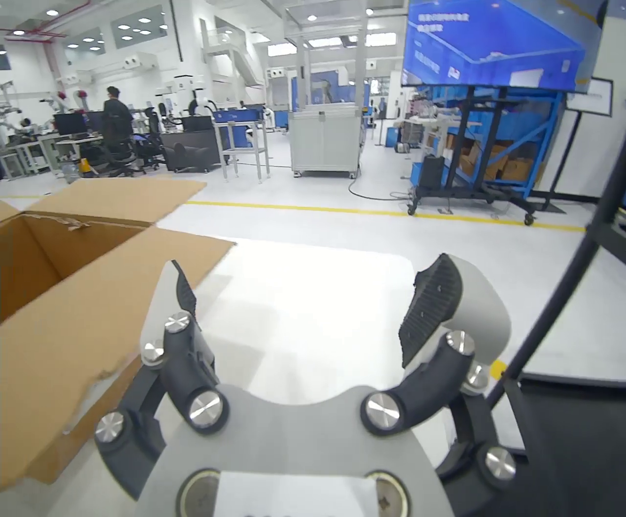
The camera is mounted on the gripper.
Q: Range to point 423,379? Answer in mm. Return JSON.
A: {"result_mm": 63}
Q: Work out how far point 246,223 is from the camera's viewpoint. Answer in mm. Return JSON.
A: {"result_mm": 2235}
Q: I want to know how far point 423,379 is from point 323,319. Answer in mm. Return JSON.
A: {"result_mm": 300}
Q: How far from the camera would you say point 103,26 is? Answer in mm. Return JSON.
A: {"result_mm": 4595}
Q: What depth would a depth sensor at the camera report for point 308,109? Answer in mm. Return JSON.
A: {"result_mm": 3195}
